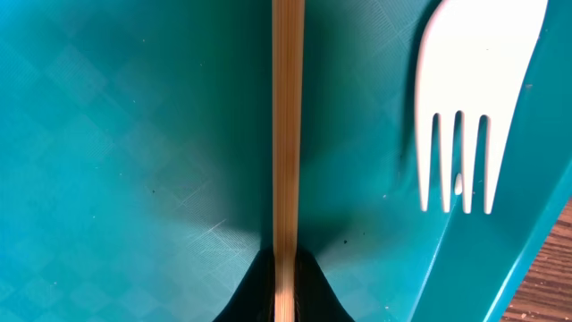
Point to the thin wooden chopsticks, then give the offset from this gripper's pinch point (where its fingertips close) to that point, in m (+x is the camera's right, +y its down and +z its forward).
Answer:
(286, 134), offset (0.001, -0.041, -0.020)

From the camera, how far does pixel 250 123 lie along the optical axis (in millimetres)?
77

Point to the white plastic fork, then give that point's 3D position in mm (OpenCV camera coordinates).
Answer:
(473, 106), at (46, -13, 70)

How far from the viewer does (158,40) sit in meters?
0.070

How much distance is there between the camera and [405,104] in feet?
0.248

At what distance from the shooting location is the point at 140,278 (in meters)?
0.099

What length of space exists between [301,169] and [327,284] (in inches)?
1.18

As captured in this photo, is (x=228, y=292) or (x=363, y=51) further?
(x=228, y=292)

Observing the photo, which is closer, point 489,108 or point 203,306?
point 489,108

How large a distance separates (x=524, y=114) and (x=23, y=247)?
154 millimetres

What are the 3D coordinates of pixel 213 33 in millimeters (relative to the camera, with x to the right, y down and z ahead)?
(-17, -30, 69)

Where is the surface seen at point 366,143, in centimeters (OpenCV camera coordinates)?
(2.3, -0.4, 8.0)

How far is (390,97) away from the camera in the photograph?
75 mm

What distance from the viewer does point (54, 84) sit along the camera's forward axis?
0.244 feet

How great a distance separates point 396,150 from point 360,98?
18 mm

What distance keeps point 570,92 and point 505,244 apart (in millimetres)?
42

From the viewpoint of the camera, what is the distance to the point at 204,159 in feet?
0.267

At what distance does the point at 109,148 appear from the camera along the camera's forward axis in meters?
0.081
